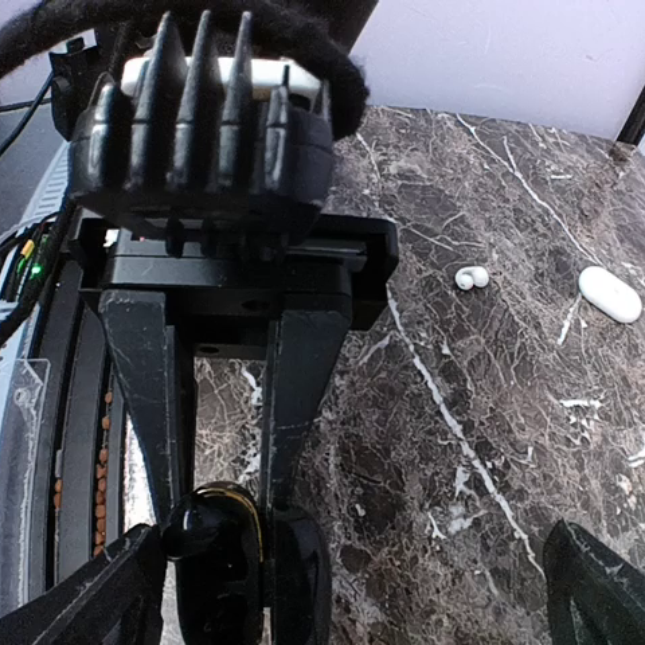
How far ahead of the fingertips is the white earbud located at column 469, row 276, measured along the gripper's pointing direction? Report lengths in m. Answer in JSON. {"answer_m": 0.281}
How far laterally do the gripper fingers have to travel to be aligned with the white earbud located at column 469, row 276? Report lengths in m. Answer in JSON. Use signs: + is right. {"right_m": 0.091}
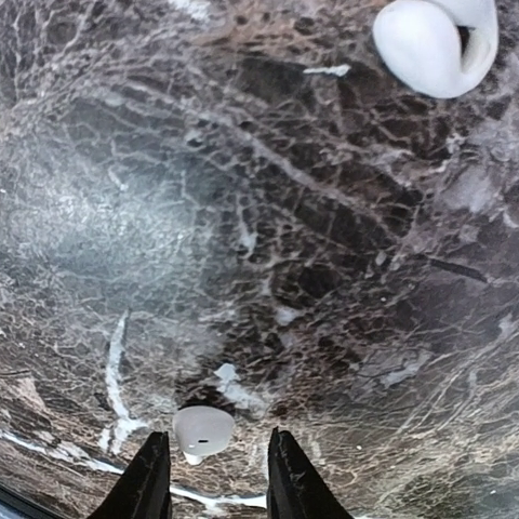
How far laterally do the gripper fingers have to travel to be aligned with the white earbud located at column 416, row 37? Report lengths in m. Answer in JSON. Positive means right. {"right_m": 0.032}
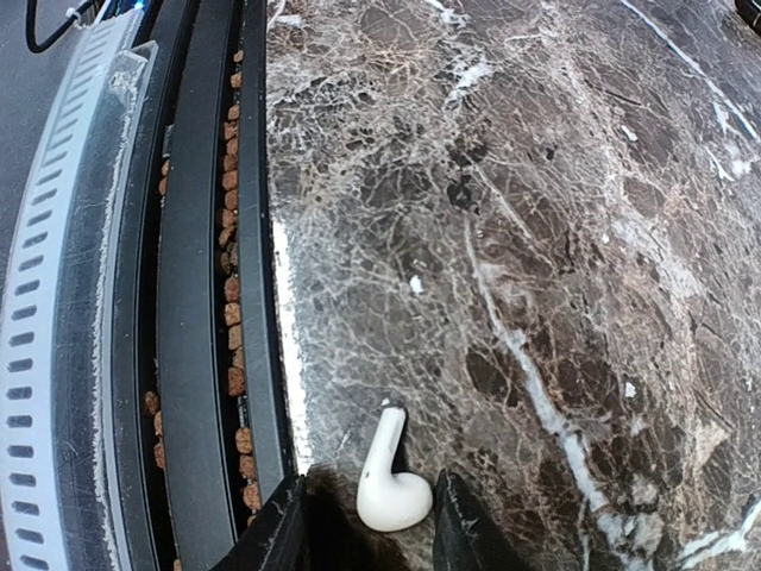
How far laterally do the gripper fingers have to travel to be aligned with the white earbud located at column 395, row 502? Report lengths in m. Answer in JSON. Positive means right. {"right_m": 0.006}
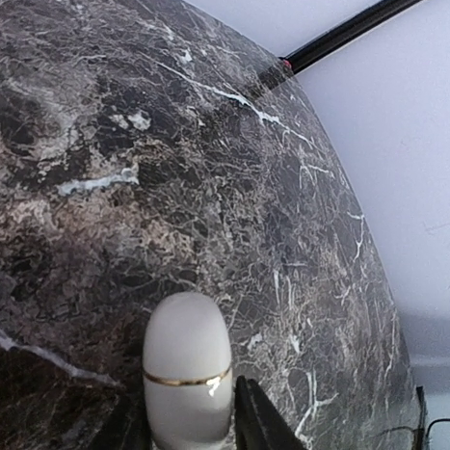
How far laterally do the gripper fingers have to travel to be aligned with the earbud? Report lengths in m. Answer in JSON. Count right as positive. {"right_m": -0.002}
